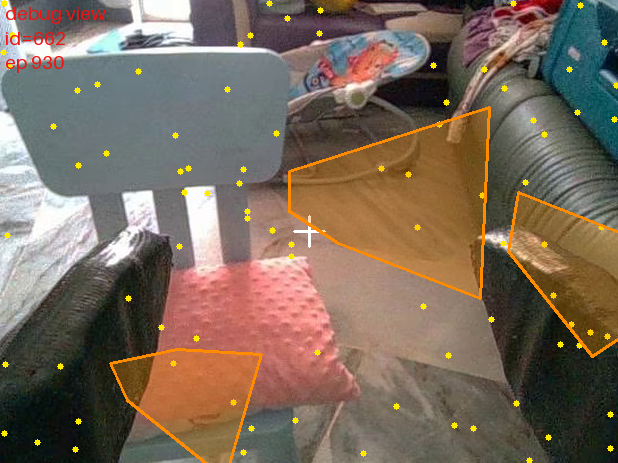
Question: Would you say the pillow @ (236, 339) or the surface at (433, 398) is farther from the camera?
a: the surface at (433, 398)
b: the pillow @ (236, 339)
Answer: a

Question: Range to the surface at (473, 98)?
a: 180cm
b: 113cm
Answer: b

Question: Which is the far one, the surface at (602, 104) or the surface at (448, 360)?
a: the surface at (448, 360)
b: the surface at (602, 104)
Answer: a

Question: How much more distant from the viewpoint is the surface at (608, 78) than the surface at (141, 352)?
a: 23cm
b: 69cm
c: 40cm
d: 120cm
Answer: b

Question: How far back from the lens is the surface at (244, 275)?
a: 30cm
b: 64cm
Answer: b

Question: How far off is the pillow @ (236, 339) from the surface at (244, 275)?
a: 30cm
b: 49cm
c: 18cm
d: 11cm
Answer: d

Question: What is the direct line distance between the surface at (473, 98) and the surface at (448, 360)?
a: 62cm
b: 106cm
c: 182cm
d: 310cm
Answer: a

